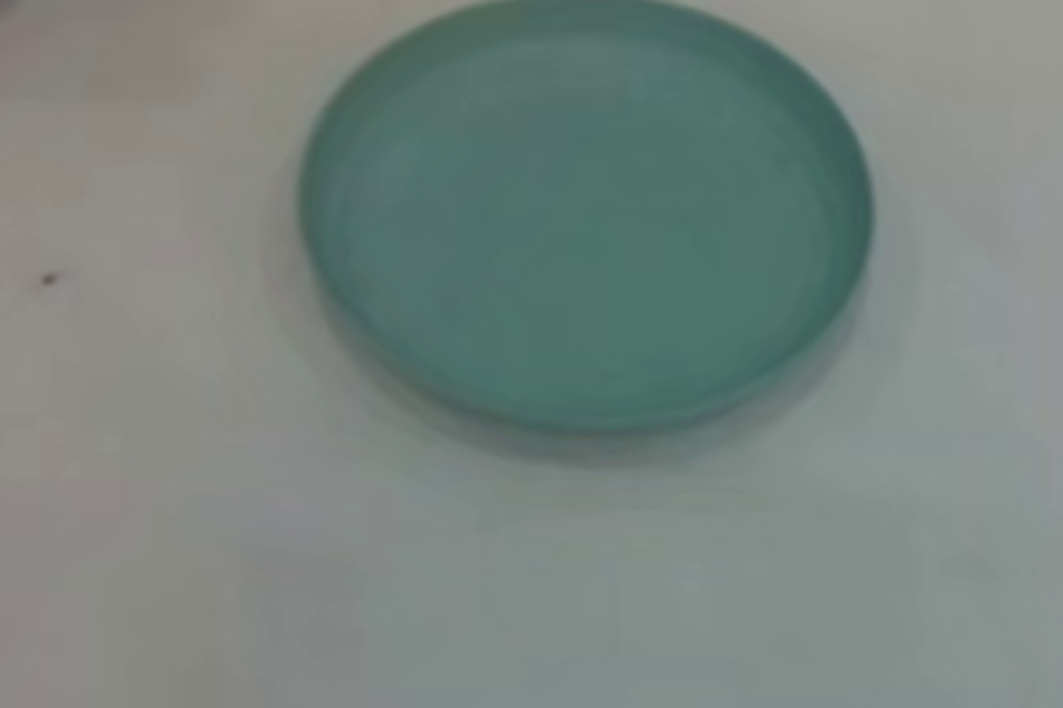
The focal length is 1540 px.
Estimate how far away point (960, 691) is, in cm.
48.3
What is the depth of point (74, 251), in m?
0.548
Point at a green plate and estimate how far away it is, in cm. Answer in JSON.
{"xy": [590, 208], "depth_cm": 56.7}
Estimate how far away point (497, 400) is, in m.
0.521
